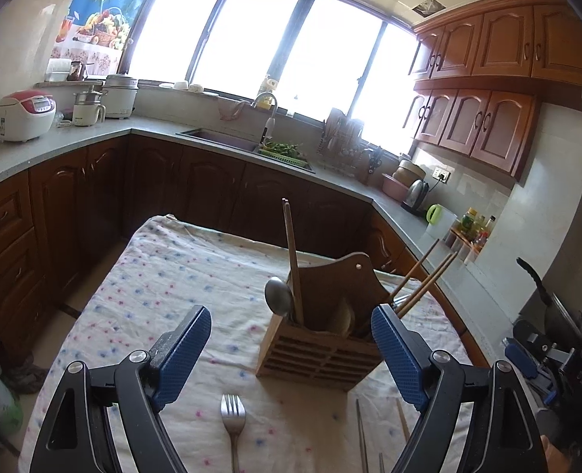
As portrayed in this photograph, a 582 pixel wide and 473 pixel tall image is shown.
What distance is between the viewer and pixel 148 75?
4.808 feet

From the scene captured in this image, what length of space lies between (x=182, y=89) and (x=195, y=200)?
949 millimetres

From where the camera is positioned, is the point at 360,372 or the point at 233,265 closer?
the point at 360,372

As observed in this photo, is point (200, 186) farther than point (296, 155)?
No

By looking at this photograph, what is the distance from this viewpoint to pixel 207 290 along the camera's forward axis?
0.385m

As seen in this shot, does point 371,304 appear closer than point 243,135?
Yes

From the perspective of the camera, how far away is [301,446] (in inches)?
8.16

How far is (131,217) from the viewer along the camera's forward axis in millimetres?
1273

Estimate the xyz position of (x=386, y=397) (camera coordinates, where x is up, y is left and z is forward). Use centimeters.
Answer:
(-25.1, -15.0, 30.1)

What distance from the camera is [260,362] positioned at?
27.5 cm

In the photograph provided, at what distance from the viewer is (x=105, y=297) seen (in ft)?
0.919

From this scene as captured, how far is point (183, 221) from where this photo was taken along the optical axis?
1.309 meters

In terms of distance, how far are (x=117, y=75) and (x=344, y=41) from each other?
5.516ft

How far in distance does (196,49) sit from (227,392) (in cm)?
215.1

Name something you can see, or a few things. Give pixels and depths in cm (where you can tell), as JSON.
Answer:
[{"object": "sink", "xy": [221, 138]}, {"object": "floral cloth", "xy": [162, 267], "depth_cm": 38.8}, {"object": "fork", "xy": [233, 422], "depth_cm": 20.4}, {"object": "wooden utensil holder", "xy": [321, 350], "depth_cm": 25.2}, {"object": "grey counter", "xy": [102, 136], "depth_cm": 81.6}, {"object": "metal spoon", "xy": [279, 295], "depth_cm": 20.5}]

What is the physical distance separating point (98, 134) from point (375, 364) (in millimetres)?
1300

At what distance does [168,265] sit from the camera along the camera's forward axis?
0.397 metres

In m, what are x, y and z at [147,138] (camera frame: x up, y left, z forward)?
(0.527, 0.762, 1.073)
